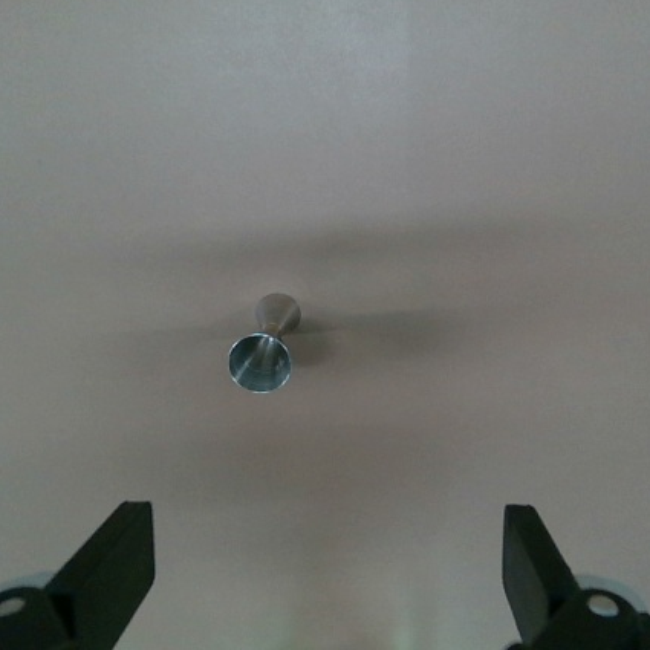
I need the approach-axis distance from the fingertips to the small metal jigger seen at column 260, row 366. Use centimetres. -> 28.9 cm.
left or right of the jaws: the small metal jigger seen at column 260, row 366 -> Left.
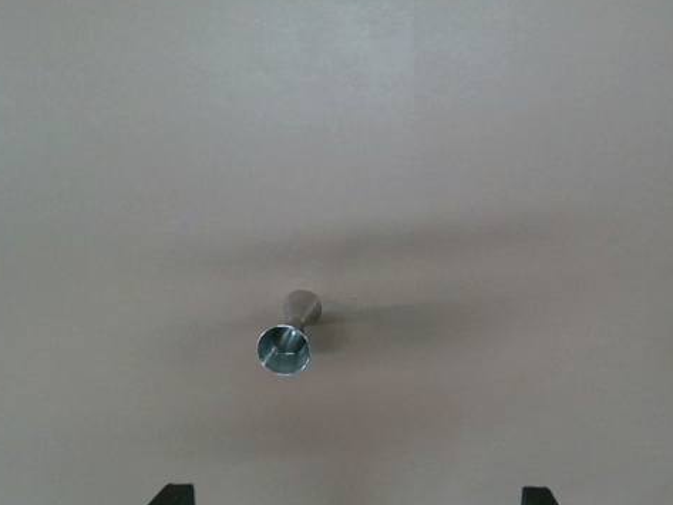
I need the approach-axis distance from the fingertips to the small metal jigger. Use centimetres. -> 32.1 cm.
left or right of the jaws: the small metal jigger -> Left.
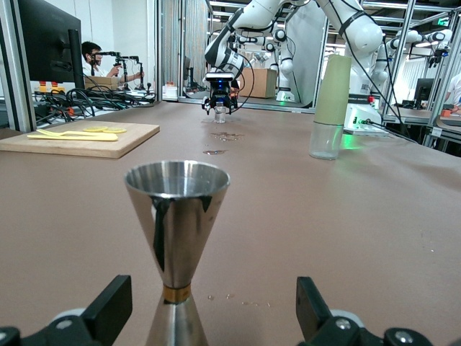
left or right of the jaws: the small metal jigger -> Left.
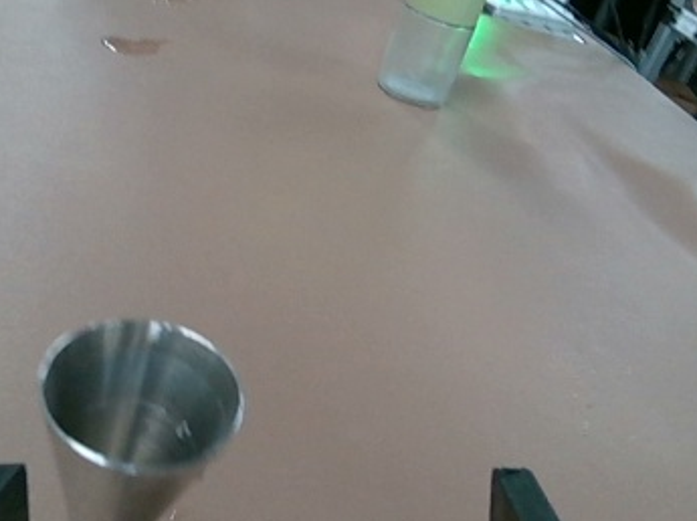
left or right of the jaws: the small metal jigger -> Left.
